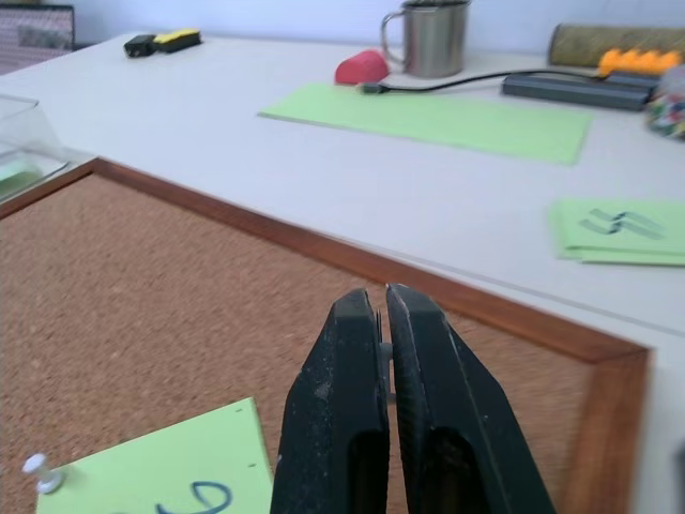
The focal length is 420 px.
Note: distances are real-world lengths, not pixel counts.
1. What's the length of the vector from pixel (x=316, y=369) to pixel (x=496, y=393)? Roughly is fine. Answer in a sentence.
Pixel (x=316, y=369) and pixel (x=496, y=393) sit about 3 centimetres from each other.
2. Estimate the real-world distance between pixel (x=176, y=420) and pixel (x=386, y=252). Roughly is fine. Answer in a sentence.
The estimated distance from pixel (x=386, y=252) to pixel (x=176, y=420) is 13 centimetres.
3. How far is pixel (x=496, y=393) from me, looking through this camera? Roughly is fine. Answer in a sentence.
Measured from the camera, pixel (x=496, y=393) is 7 centimetres away.
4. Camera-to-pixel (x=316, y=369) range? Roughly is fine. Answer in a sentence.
The camera depth at pixel (x=316, y=369) is 7 centimetres.
